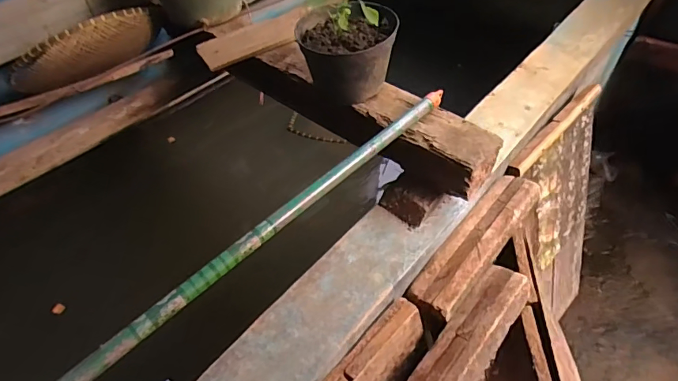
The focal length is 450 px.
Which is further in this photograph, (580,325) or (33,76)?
(580,325)

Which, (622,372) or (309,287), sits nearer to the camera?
(309,287)

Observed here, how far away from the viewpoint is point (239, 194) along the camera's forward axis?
60.33 inches

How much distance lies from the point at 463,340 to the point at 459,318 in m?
0.03

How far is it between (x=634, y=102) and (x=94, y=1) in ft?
5.39

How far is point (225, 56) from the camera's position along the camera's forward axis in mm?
840

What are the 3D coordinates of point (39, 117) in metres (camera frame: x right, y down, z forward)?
(-0.648, -0.160, 0.946)

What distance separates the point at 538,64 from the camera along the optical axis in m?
1.01

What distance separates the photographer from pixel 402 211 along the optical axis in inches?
29.26

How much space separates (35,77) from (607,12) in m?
1.33

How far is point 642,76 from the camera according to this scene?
56.98 inches

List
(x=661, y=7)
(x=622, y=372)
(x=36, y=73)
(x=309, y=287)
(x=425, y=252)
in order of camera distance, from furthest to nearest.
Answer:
(x=661, y=7)
(x=622, y=372)
(x=36, y=73)
(x=425, y=252)
(x=309, y=287)

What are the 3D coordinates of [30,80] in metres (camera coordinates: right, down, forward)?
(-0.633, -0.226, 0.893)

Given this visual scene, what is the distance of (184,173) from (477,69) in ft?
3.62

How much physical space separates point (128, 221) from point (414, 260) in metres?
0.88

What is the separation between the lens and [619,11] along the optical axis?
1.12 metres

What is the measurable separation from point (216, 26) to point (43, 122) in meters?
0.43

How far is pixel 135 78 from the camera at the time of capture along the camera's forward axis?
1.01 metres

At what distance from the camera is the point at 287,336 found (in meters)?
0.63

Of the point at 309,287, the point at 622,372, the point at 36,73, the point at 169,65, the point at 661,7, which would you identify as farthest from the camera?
the point at 661,7

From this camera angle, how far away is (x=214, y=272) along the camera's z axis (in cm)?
51.4

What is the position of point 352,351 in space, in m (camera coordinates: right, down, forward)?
(0.018, 0.227, 0.653)
